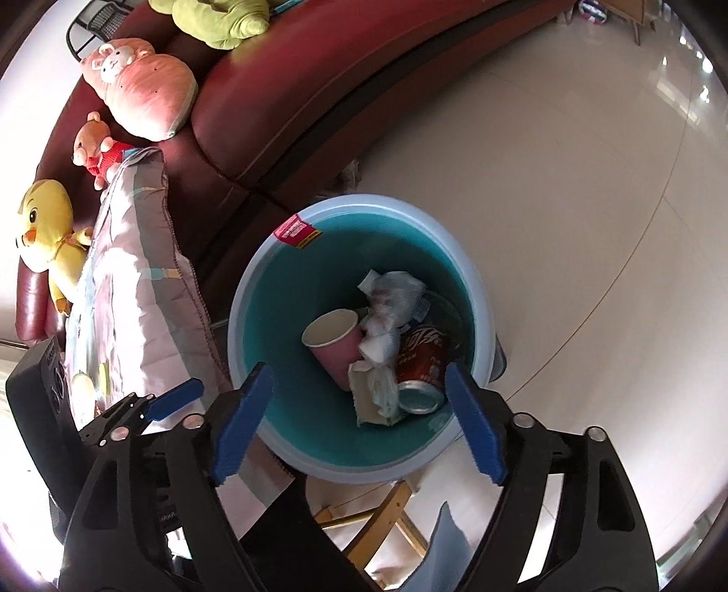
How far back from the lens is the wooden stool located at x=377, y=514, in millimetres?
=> 406 mm.
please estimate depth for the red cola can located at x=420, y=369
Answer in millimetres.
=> 268 mm.
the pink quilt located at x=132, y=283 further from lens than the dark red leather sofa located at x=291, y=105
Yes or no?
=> No.
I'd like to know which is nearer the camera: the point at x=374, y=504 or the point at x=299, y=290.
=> The point at x=299, y=290.
